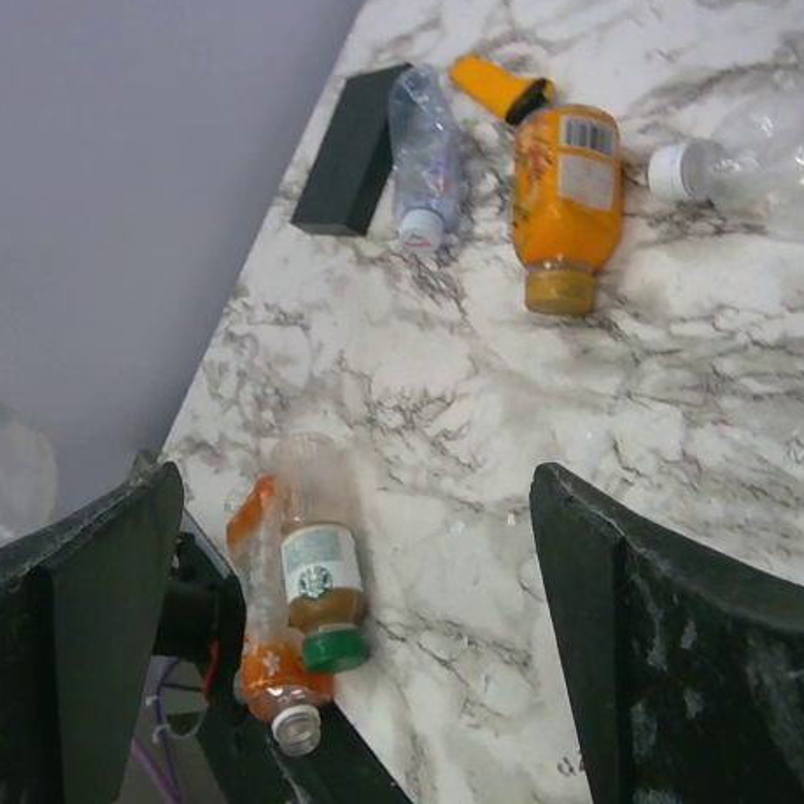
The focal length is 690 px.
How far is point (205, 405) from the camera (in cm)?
75.0
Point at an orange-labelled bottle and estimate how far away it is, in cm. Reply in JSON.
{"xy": [282, 694], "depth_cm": 45.0}
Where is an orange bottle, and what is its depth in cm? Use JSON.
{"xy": [568, 212], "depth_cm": 38.9}
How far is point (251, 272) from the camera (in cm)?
76.2
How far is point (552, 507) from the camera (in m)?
0.128
